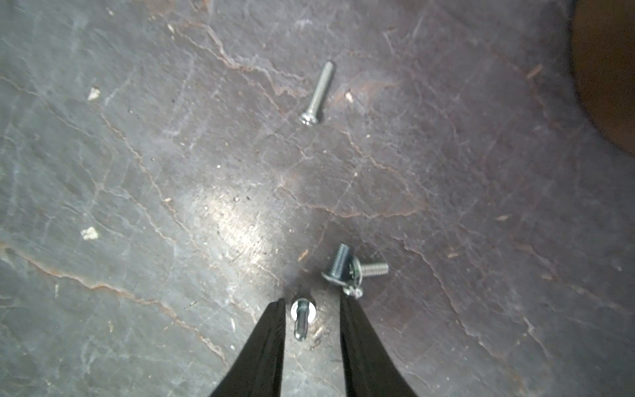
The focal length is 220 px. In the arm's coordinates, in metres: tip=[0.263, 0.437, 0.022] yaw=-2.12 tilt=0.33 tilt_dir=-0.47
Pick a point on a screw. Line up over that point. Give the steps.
Screw: at (301, 318)
Spot straight below the gripper: (314, 306)
Gap right in the picture ≈ -0.006 m
Gap up in the picture ≈ -0.002 m
Picture right, in the arm's axes = (cos(yaw), sin(yaw)) = (cos(-2.12), sin(-2.12)) = (-0.522, -0.853)
Picture up, in the arm's axes = (-sin(yaw), cos(yaw)) = (0.853, -0.522)
Move = gap right * picture right + gap up * picture up = -0.006 * (-0.522, -0.853) + (-0.002) * (0.853, -0.522) = (0.001, 0.006) m
New position = tip + move = (0.263, 0.437) + (0.001, 0.006) = (0.264, 0.443) m
Distance to move = sqrt(0.001^2 + 0.006^2) = 0.006 m
Already lined up (within 0.02 m)? 0.006 < 0.02, so yes
